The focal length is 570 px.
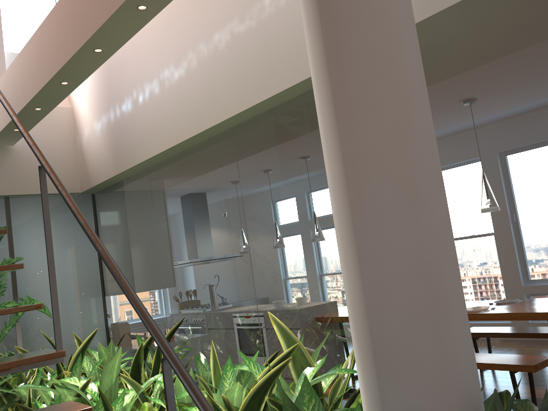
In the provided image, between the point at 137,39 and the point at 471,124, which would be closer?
the point at 137,39

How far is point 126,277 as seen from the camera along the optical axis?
4.97 meters

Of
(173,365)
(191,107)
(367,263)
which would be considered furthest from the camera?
(191,107)

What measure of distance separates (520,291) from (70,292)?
521cm

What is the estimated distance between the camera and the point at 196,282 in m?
4.07

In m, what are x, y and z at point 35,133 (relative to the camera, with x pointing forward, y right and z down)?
(5.14, -2.15, -0.65)

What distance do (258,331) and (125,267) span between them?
1.90 metres

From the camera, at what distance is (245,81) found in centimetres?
326

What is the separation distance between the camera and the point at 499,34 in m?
2.61

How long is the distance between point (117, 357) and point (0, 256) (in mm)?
2514

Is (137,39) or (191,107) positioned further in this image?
(137,39)

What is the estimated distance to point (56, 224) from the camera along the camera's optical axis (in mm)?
5219

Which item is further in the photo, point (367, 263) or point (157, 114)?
point (157, 114)

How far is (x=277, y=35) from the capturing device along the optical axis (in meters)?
3.02

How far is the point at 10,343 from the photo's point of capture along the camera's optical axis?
483 centimetres

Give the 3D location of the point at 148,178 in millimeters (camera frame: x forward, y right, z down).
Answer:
(4570, -1006, -217)

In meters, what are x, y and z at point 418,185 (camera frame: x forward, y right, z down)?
(1.51, 0.39, -0.05)

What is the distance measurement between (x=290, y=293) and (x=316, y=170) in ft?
2.41

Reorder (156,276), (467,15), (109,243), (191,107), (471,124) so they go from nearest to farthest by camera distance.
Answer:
(467,15) → (191,107) → (156,276) → (109,243) → (471,124)

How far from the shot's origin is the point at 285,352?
235 centimetres

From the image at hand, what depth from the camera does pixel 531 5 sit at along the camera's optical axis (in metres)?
2.32

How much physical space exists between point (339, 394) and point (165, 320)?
223 centimetres

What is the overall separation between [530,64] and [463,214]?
3827 millimetres
